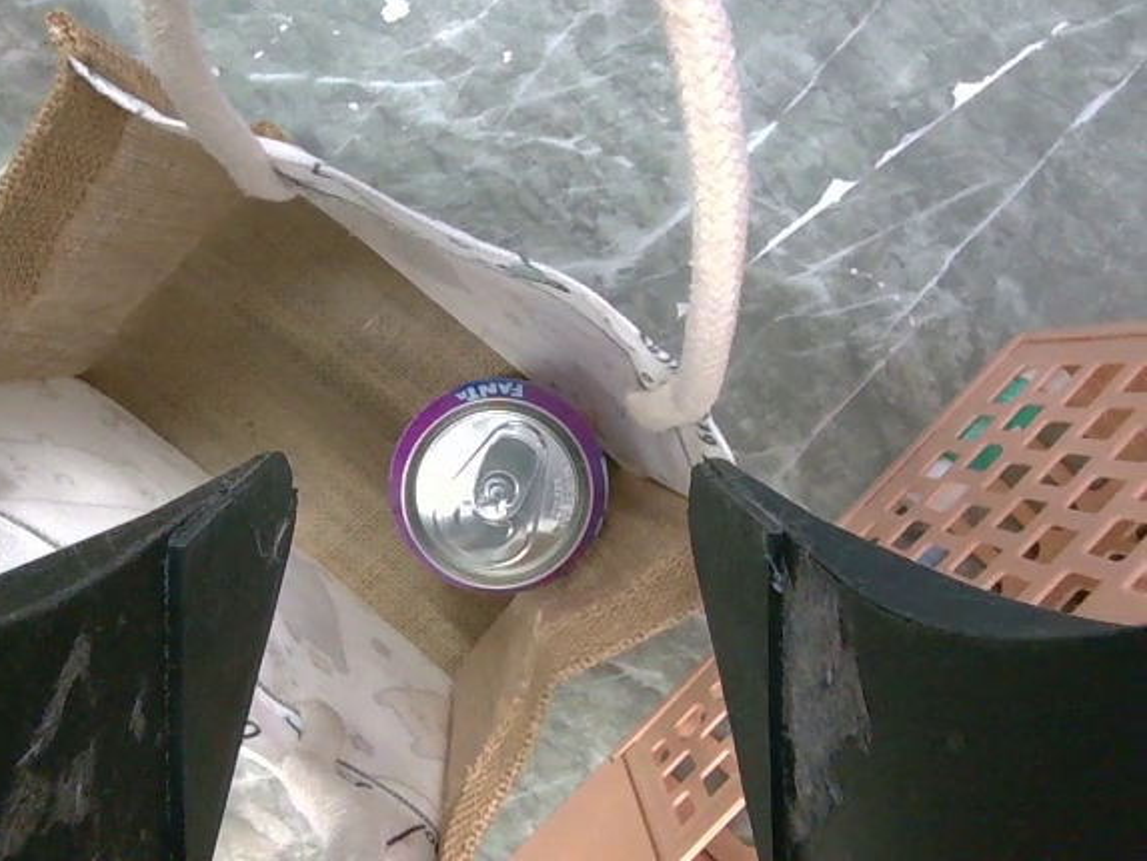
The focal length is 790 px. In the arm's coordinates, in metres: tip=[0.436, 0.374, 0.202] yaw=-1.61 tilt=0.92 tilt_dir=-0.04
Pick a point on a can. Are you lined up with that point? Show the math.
Can: pixel (491, 501)
Spot straight below the gripper: (508, 443)
Gap right in the picture ≈ -0.004 m
Gap up in the picture ≈ -0.016 m
Picture right, in the arm's axes = (cos(yaw), sin(yaw)) = (cos(-1.61), sin(-1.61)) = (-0.039, -0.999)
Picture up, in the arm's axes = (-sin(yaw), cos(yaw)) = (0.999, -0.039)
Move = gap right * picture right + gap up * picture up = -0.004 * (-0.039, -0.999) + (-0.016) * (0.999, -0.039) = (-0.016, 0.005) m
Target = tip + move = (0.436, 0.374) + (-0.016, 0.005) = (0.420, 0.379) m
Distance to move = sqrt((-0.016)^2 + 0.005^2) = 0.017 m
Lined up (within 0.02 m)? 0.017 < 0.02, so yes
